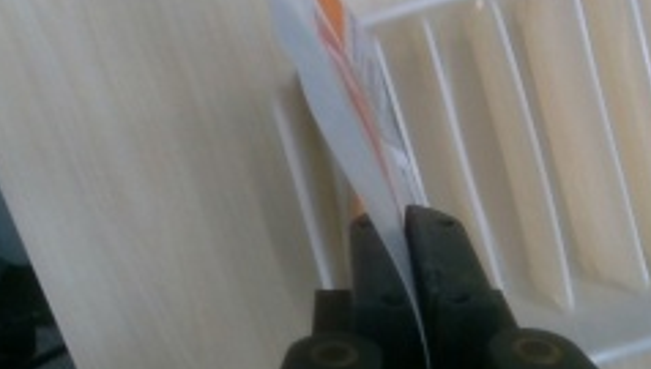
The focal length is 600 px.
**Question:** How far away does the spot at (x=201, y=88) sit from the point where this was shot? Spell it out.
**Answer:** Twenty-nine centimetres.

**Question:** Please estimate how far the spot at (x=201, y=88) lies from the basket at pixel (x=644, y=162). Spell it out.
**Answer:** Twenty-one centimetres.

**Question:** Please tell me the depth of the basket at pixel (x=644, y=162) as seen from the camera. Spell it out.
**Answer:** Twenty-six centimetres.

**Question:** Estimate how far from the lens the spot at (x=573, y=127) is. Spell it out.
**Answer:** Twenty-six centimetres.

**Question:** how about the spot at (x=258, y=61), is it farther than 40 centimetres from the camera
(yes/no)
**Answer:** No.

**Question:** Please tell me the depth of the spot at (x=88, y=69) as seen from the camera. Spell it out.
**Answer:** Twenty-nine centimetres.

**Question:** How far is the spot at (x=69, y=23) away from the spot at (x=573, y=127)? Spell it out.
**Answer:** Twenty-four centimetres.

